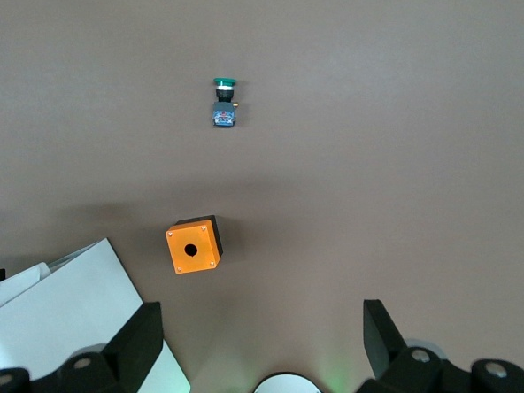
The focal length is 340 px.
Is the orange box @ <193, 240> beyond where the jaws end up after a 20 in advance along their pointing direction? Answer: No
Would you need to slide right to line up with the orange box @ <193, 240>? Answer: No
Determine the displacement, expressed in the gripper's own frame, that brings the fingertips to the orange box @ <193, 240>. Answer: Left by 5.5 in, then down by 3.4 in, then forward by 15.9 in
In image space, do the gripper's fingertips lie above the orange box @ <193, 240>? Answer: No
